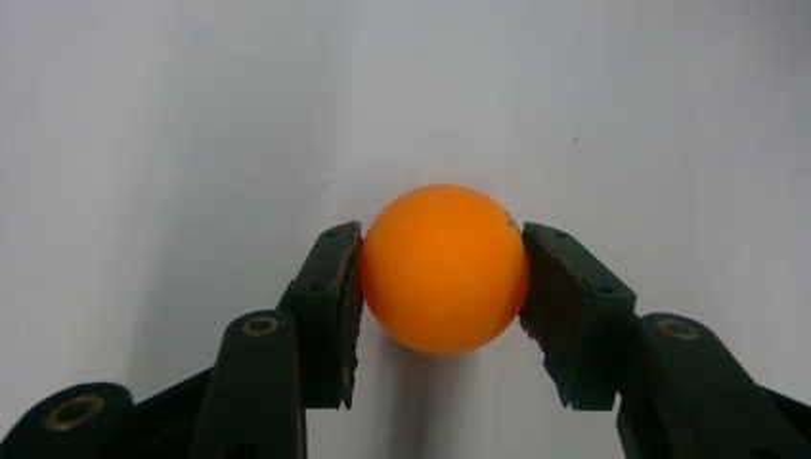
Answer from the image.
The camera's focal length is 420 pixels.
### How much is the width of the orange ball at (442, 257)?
Side to side, the width of the orange ball at (442, 257) is about 34 millimetres.

